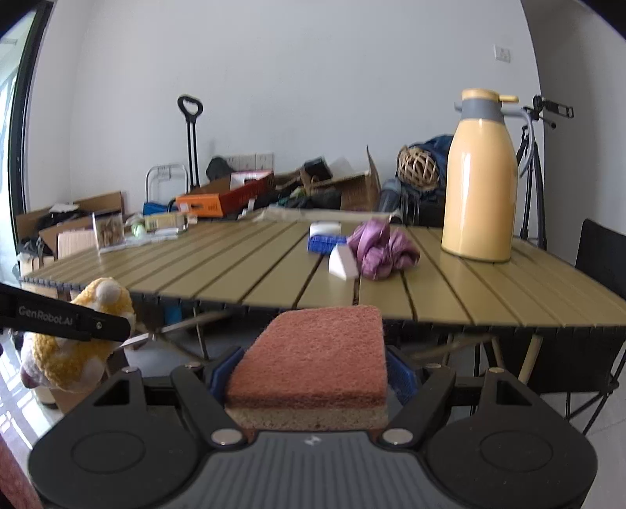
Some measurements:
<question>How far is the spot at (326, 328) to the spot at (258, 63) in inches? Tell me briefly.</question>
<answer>Around 59.5 inches.</answer>
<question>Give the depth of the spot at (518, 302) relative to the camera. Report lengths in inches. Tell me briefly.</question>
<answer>About 11.1 inches from the camera.</answer>
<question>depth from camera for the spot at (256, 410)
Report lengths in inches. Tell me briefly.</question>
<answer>3.7 inches from the camera.</answer>
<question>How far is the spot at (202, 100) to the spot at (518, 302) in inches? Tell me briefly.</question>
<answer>Somewhere around 62.3 inches.</answer>
